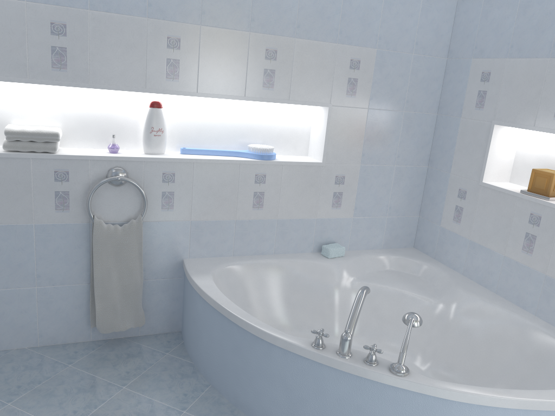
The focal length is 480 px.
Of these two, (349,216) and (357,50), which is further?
(349,216)

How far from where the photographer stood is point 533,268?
237cm

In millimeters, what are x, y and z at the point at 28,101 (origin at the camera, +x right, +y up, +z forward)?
(-1207, 520, 2334)

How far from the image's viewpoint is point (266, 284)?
108 inches

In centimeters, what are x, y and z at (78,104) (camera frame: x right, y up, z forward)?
(-100, 52, 242)

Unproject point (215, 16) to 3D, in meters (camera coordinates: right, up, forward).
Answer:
(-0.30, 0.94, 2.36)

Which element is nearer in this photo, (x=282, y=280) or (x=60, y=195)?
(x=60, y=195)

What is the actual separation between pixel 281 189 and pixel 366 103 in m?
0.71

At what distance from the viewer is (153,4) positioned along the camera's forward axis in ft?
7.35

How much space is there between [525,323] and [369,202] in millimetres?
1093

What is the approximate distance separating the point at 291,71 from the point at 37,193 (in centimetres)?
142

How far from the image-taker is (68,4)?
6.95ft

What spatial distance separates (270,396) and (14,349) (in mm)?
1378

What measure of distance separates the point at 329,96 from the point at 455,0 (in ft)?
3.17

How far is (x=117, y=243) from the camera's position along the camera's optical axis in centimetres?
242

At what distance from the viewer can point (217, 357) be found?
2252 millimetres

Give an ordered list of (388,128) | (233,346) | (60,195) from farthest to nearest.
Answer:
(388,128) → (60,195) → (233,346)

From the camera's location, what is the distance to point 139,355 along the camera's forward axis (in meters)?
2.49

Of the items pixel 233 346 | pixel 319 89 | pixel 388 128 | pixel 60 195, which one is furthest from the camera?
pixel 388 128

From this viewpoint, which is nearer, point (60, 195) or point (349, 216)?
point (60, 195)

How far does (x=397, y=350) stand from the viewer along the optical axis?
2681 millimetres

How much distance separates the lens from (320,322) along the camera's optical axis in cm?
275

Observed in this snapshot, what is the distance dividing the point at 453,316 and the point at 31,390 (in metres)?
2.08
